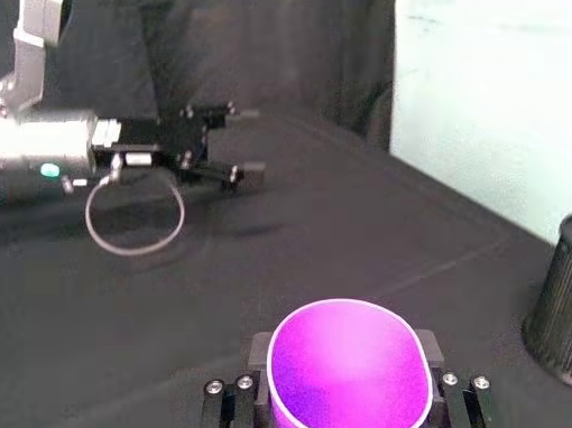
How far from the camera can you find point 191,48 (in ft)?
2.684

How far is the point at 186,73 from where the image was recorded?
83.7 cm

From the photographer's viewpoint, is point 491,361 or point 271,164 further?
point 271,164

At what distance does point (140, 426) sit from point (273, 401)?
190 mm

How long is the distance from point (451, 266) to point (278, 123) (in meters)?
0.454

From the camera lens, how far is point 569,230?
0.288 m

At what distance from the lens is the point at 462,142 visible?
2.893 ft

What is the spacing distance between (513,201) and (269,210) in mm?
522

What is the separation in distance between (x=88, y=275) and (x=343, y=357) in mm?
331

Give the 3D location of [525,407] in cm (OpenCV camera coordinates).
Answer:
(15.8, 12.8, 28.2)

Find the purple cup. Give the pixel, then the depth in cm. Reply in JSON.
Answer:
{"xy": [346, 368], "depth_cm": 16.8}

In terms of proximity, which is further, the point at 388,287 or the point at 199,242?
the point at 199,242

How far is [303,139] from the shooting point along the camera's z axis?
714mm

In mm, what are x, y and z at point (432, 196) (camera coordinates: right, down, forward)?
(181, -22, 536)

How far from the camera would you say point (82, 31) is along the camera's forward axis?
2.356 feet

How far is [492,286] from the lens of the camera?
1.269ft

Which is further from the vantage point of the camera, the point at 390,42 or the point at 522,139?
the point at 390,42

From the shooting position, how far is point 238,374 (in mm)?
319
